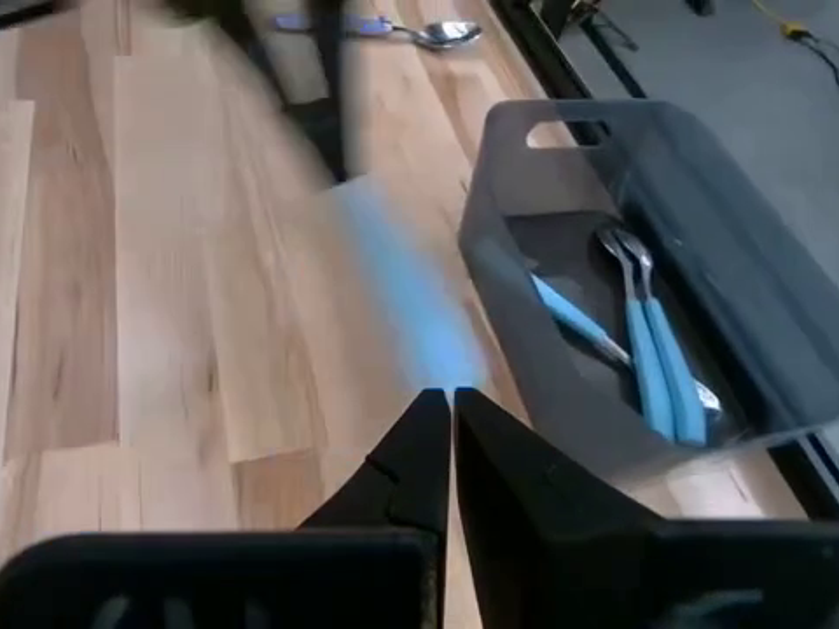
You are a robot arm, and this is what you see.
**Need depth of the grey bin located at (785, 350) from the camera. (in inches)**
Maybe 11.5in.

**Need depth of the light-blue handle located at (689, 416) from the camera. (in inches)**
Maybe 11.2in.

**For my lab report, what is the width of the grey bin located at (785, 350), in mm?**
That'd be about 158mm.

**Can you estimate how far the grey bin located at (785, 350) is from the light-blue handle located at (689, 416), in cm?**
6.4cm

